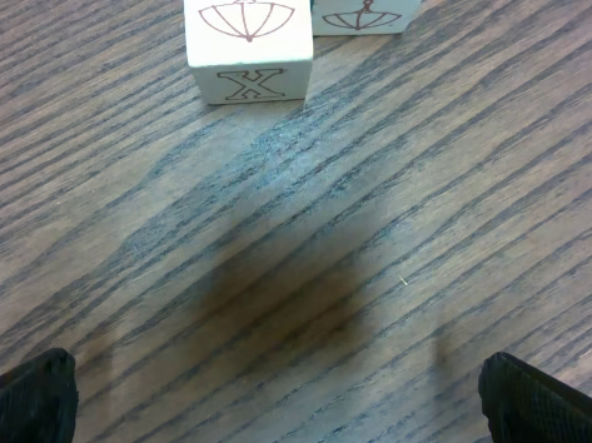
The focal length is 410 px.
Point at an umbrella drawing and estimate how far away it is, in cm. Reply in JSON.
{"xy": [245, 20], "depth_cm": 9.4}
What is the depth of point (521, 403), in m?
0.079
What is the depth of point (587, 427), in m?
0.063
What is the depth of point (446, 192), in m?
0.124
